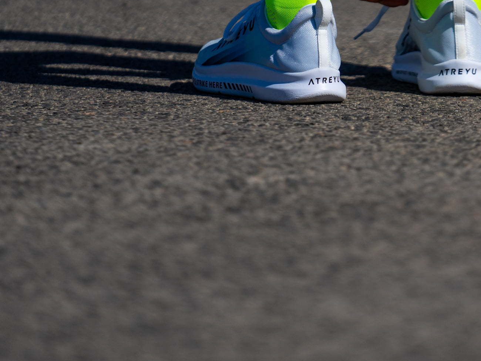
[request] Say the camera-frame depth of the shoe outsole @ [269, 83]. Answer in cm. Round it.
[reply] 152 cm
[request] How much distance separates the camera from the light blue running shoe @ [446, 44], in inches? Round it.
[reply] 61 in
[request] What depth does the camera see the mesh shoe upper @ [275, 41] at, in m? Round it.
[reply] 1.53 m
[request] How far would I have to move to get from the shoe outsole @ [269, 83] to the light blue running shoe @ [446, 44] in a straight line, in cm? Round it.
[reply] 20 cm
